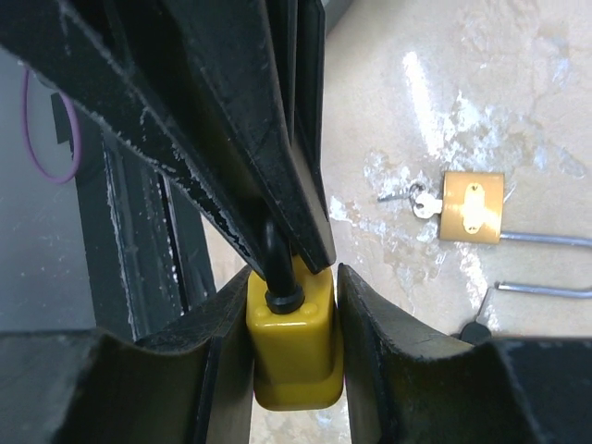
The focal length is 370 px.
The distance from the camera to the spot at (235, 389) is nine centimetres.
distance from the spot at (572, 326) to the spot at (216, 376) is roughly thirty-one centimetres
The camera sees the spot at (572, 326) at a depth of twenty-seven centimetres.
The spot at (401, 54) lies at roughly thirty-three centimetres from the camera.
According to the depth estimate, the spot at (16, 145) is forty-six centimetres from the camera.
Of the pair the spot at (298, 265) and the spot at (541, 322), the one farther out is the spot at (541, 322).
